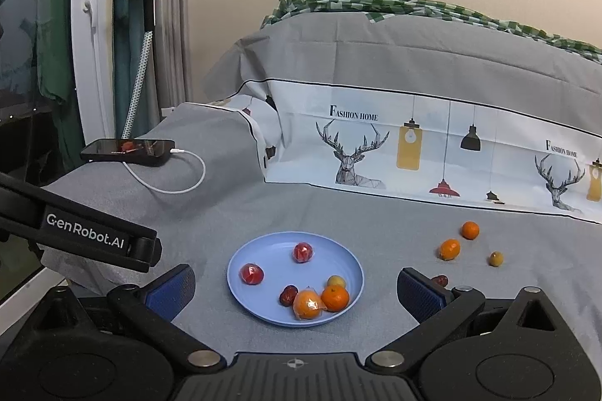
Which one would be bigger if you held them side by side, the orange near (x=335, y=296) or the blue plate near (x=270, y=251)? The blue plate.
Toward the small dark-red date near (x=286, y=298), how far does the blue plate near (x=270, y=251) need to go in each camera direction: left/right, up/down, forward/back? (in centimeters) Right: 3.0 cm, down: 4.8 cm, back: 10.0 cm.
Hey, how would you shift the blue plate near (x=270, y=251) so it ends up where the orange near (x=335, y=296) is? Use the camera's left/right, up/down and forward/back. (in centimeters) Right: 9.4 cm, down: 4.2 cm, back: 11.2 cm.
